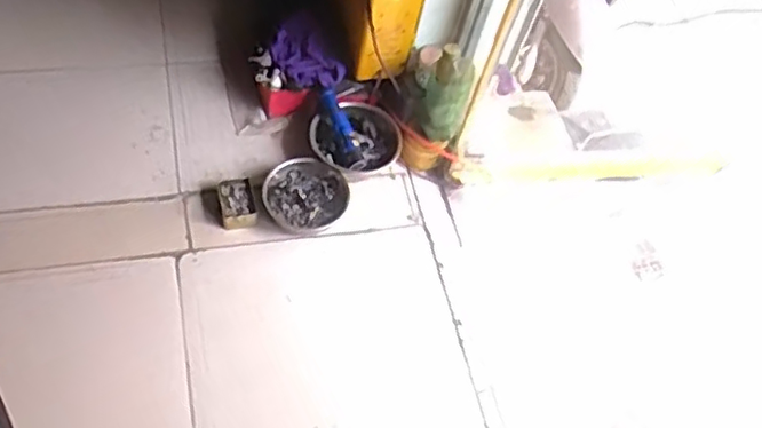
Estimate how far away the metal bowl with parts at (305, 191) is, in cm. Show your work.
Opposite edges: (261, 196), (350, 196)
True size parallel to the image plane: about 21.4 cm
Apparent size = 350 - 261 = 89 px
Focal length: about 710 px
Distance = focal length * true size / apparent size = 710 * 21.4 / 89 = 170.7 cm
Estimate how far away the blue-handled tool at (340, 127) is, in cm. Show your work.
Opposite edges: (328, 86), (352, 165)
True size parallel to the image plane: about 20.5 cm
Apparent size = sqrt((352 - 328)^2 + (165 - 86)^2) = 83 px
Distance = focal length * true size / apparent size = 710 * 20.5 / 83 = 175.4 cm
